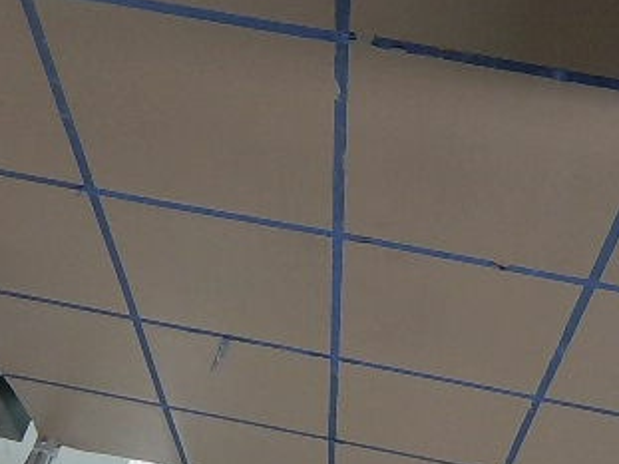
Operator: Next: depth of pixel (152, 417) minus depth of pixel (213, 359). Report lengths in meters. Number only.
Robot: 0.182
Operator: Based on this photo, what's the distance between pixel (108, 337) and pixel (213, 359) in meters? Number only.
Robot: 0.130
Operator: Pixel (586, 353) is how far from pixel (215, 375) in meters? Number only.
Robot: 0.466
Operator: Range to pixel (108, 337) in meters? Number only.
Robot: 1.131
